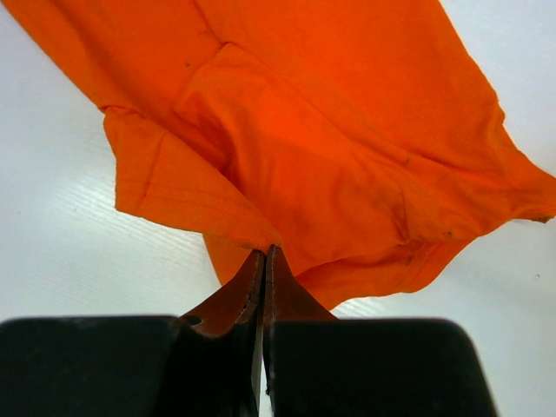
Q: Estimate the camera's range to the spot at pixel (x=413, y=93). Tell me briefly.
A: From where the picture was taken, the spot at pixel (x=413, y=93) is about 25.9 cm away.
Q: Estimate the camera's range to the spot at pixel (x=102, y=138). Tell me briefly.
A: From where the picture was taken, the spot at pixel (x=102, y=138) is about 26.3 cm away.
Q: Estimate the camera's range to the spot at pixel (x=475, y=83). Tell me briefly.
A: From where the picture was taken, the spot at pixel (x=475, y=83) is about 25.5 cm away.
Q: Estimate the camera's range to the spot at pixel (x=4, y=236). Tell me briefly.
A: From where the picture was taken, the spot at pixel (x=4, y=236) is about 27.3 cm away.
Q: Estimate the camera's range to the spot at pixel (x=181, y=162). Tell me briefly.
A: From where the picture was taken, the spot at pixel (x=181, y=162) is about 20.8 cm away.
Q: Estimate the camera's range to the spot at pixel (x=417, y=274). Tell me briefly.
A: From where the picture was taken, the spot at pixel (x=417, y=274) is about 26.8 cm away.
